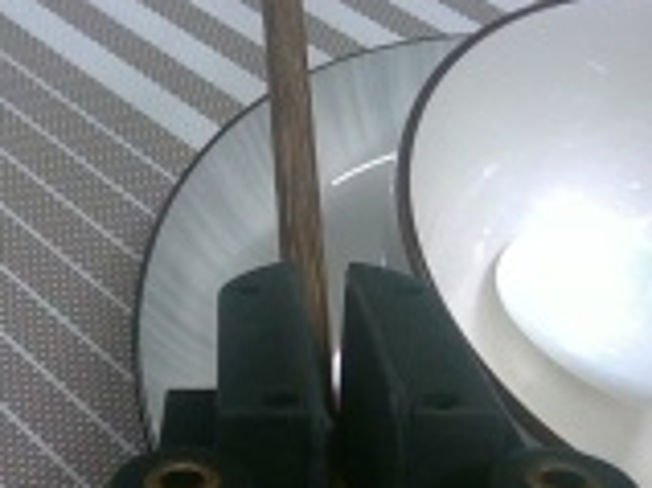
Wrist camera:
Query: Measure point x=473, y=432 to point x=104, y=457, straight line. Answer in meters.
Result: 0.13 meters
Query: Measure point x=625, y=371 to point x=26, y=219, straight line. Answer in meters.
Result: 0.15 meters
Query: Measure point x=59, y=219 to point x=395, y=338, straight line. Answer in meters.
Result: 0.16 meters
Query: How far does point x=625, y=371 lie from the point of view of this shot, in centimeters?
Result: 17 centimeters
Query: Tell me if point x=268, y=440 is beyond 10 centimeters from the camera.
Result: no
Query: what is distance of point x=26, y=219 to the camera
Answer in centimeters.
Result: 23 centimeters
